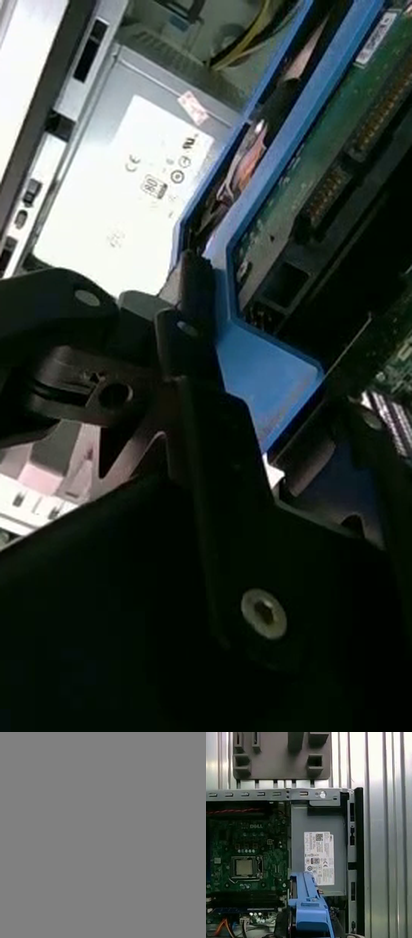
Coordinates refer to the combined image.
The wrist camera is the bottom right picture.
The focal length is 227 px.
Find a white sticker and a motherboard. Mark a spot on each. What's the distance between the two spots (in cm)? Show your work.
White sticker: at (319, 857), depth ~ 32.7 cm
Motherboard: at (242, 860), depth ~ 46.0 cm
Difference across the image ~ 14.3 cm
Depth difference = 46.0 - 32.7 = 13.3 cm
Distance = sqrt(difference across the image**2 + depth difference**2) = sqrt(14.3**2 + 13.3**2) = 19.5 cm
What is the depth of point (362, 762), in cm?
48.7
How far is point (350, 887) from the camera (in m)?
0.318
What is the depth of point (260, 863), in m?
0.462
